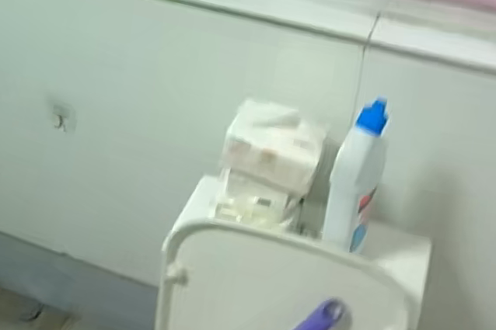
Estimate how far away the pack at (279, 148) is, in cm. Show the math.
Endpoints: (227, 128), (319, 163)
Physical size ≈ 12.3 cm
Size in the image = √((319 − 227)² + (163 − 128)²) = 98 px
Focal length ≈ 550 px
Distance from the camera = focal length × physical size ÷ size in the image = 550 × 12.3 ÷ 98 = 69.0 cm
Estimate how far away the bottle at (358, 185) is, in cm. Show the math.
Endpoints: (377, 98), (337, 247)
Physical size ≈ 18.8 cm
Size in the image = √((377 − 337)² + (247 − 98)²) = 154 px
Distance from the camera = focal length × physical size ÷ size in the image = 550 × 18.8 ÷ 154 = 67.1 cm
